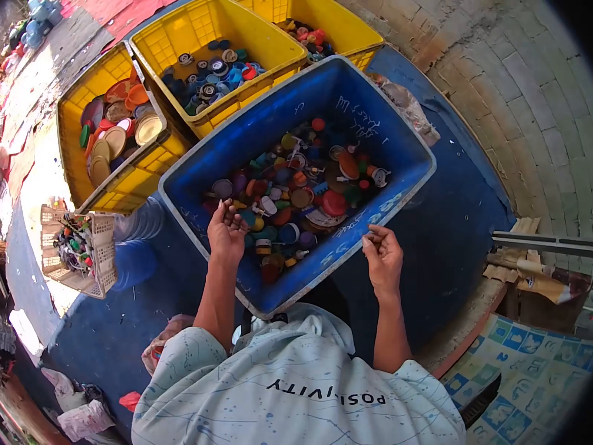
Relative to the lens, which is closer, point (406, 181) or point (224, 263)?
point (224, 263)

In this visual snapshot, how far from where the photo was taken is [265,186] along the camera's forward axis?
0.77m

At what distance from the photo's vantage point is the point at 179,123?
0.72 m

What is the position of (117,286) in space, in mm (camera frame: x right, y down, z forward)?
(-920, 334, 874)

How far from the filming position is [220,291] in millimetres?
387

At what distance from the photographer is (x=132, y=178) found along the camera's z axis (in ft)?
1.75

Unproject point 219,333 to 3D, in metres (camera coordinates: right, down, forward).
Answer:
(-0.137, 0.204, 0.362)

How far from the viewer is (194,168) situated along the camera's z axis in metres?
0.53

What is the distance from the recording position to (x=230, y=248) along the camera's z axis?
409 millimetres

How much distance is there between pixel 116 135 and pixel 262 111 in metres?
0.53

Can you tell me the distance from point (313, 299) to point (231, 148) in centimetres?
138.1

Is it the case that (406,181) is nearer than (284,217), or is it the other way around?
(406,181)

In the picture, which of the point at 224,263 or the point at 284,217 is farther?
the point at 284,217

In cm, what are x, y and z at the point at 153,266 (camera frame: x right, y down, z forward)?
(-88.1, 27.8, 119.0)

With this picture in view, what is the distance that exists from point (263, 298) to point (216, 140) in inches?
16.27

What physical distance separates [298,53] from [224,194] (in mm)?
535

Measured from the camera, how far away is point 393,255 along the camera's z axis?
0.36 metres

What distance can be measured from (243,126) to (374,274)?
464 millimetres

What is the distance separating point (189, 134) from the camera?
78.4 cm

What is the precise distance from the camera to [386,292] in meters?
0.36

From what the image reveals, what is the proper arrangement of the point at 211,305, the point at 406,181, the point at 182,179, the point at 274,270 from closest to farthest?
1. the point at 211,305
2. the point at 182,179
3. the point at 406,181
4. the point at 274,270

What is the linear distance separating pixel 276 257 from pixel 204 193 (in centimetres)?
32.8

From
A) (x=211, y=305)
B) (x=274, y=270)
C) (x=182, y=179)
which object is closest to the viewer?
(x=211, y=305)
